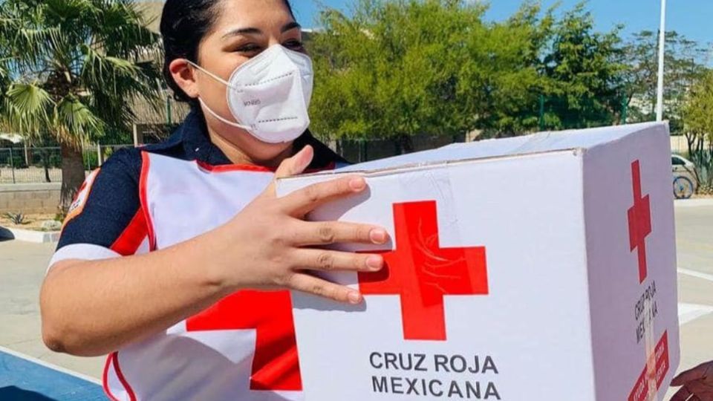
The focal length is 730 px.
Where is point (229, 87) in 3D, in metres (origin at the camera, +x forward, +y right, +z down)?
(1.19, -0.21, -0.18)

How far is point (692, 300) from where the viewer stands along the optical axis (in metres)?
6.03

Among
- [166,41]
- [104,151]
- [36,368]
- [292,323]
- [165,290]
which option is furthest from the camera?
[104,151]

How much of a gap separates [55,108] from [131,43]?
1.61 m

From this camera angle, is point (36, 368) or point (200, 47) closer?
point (200, 47)

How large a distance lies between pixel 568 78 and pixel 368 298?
78.8 feet

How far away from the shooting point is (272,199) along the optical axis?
0.78 metres

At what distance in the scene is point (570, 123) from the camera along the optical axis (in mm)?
17359

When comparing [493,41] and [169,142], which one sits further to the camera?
[493,41]

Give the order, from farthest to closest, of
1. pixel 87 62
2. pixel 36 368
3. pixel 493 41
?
1. pixel 493 41
2. pixel 87 62
3. pixel 36 368

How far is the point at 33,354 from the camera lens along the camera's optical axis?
16.3 feet

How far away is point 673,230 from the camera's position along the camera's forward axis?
1.25m

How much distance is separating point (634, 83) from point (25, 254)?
2581 cm

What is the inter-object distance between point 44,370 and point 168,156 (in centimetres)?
390

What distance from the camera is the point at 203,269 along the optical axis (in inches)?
31.3

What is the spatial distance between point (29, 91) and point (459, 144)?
11729 mm

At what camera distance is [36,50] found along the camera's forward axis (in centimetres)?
1143

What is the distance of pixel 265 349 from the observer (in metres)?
1.08

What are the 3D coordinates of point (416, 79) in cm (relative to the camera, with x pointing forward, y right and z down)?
(1870, 153, -310)

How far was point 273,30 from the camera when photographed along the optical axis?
1.16m

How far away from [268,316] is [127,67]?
11.5 metres

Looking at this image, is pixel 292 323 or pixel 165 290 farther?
pixel 292 323

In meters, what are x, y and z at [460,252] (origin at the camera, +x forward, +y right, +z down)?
(0.74, 0.11, 0.05)
